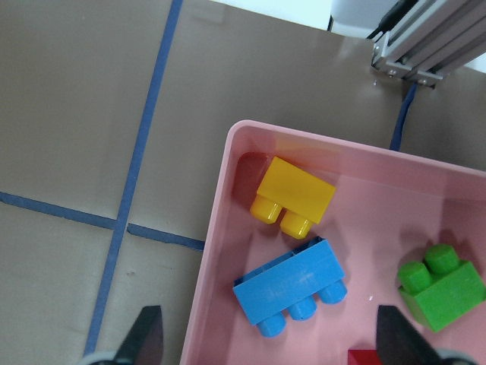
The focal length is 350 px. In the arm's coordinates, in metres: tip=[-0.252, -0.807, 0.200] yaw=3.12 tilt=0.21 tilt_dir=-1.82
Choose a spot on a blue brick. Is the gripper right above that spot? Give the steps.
Blue brick: at (285, 283)
Where the gripper would land: (250, 259)
Error right in the picture ≈ 0.029 m
Error up in the picture ≈ -0.017 m
Picture right, in the arm's axes = (cos(yaw), sin(yaw)) = (cos(3.12), sin(3.12)) = (-1.000, 0.022)
Picture up, in the arm's axes = (-sin(yaw), cos(yaw)) = (-0.022, -1.000)
Move = error right * picture right + error up * picture up = 0.029 * (-1.000, 0.022) + (-0.017) * (-0.022, -1.000) = (-0.029, 0.018) m
New position = tip + move = (-0.252, -0.807) + (-0.029, 0.018) = (-0.281, -0.789) m
Distance to move = sqrt((-0.029)^2 + 0.018^2) = 0.034 m
Lined up (within 0.02 m)? 0.034 >= 0.02, so no
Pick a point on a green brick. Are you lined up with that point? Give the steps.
Green brick: at (441, 289)
Where the gripper would land: (250, 259)
Error right in the picture ≈ 0.170 m
Error up in the picture ≈ -0.026 m
Picture right, in the arm's axes = (cos(yaw), sin(yaw)) = (cos(3.12), sin(3.12)) = (-1.000, 0.022)
Picture up, in the arm's axes = (-sin(yaw), cos(yaw)) = (-0.022, -1.000)
Move = error right * picture right + error up * picture up = 0.170 * (-1.000, 0.022) + (-0.026) * (-0.022, -1.000) = (-0.169, 0.030) m
New position = tip + move = (-0.252, -0.807) + (-0.169, 0.030) = (-0.421, -0.777) m
Distance to move = sqrt((-0.169)^2 + 0.030^2) = 0.172 m
Lined up (within 0.02 m)? 0.172 >= 0.02, so no
